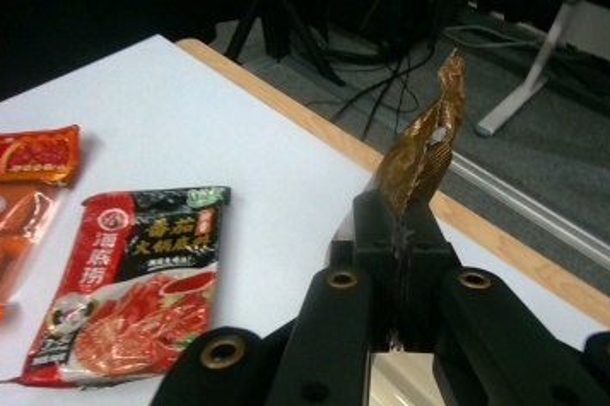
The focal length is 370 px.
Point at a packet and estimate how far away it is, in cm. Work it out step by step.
Location: (127, 314)
Endpoints: (94, 384), (177, 190)
Span in pixels = √((177 - 94)² + (384 - 190)²) = 211 px
Physical span ≈ 19.5 cm
Depth = focal length × physical span / span in pixels = 370 × 19.5 / 211 = 34.2 cm
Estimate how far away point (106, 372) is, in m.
0.292
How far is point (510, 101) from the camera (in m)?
1.532
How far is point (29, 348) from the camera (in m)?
0.304
